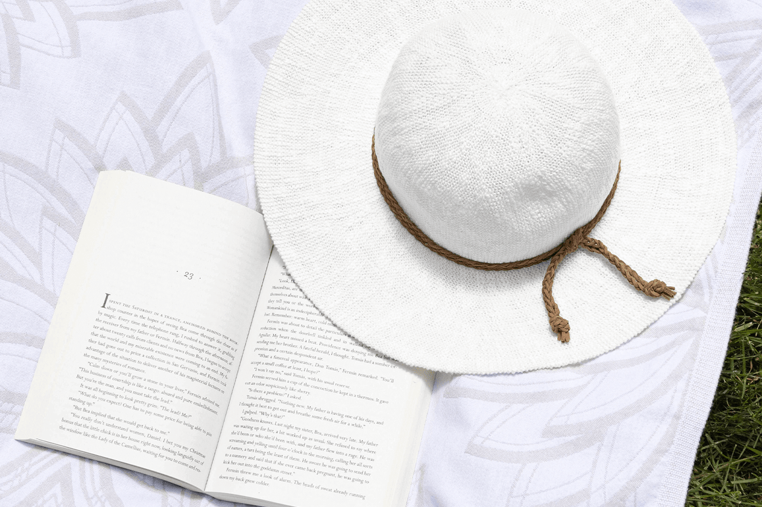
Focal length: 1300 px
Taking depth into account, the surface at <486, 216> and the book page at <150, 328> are 27.2 cm apart.
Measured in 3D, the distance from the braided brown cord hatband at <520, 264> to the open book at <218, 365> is 24.1 cm.
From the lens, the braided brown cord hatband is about 93.7 cm away.
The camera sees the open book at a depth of 99.1 cm.
